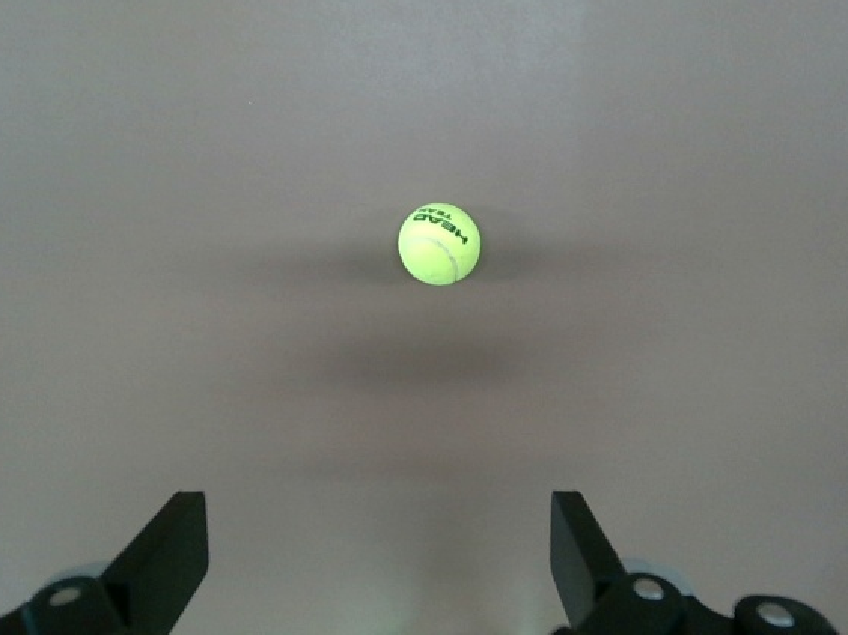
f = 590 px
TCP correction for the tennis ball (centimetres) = 2.5 to the right / 7.1 up
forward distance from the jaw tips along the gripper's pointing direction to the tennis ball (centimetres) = 29.0
